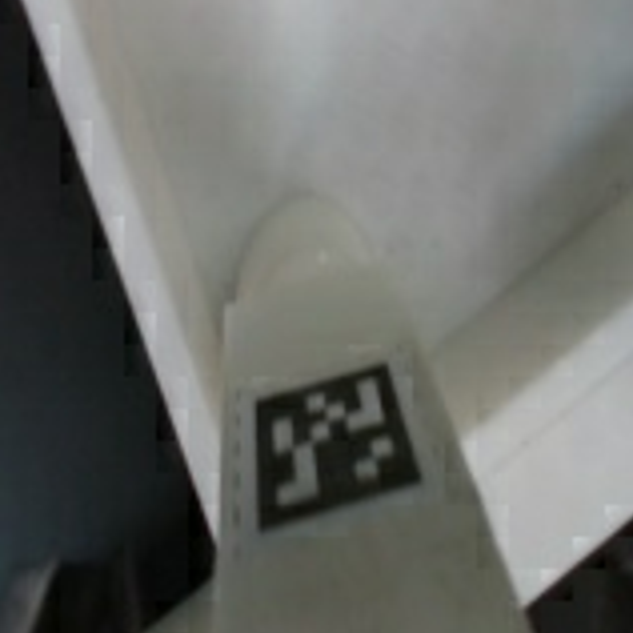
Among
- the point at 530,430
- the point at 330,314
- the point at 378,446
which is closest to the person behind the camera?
the point at 378,446

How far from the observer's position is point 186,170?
137 millimetres

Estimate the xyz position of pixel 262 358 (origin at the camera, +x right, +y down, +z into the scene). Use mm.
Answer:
(-8, 4, 99)

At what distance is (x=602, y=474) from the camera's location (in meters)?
0.133

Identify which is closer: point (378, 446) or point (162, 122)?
point (378, 446)

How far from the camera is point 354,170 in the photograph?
14.1 cm

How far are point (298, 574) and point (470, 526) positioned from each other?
19 mm

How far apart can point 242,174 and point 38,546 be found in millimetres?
72

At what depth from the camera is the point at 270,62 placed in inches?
5.30

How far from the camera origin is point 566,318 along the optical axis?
0.133 m

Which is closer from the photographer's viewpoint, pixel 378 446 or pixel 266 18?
pixel 378 446

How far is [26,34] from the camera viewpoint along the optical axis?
5.17 inches

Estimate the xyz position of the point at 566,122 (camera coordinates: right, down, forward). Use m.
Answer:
(0.057, -0.025, 0.144)

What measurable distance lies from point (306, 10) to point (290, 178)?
0.021 m

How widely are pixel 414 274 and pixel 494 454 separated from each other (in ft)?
0.102

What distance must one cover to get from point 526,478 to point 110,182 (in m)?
0.088

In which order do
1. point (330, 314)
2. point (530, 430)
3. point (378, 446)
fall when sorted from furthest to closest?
point (530, 430) > point (330, 314) > point (378, 446)

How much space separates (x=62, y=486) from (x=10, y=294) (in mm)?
29

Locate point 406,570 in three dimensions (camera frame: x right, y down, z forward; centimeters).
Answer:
(1.0, 1.5, 6.8)

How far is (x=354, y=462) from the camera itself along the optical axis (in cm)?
8.0

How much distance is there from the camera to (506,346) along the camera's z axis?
13.8cm

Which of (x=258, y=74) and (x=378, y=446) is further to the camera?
(x=258, y=74)

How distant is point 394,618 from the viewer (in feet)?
0.211
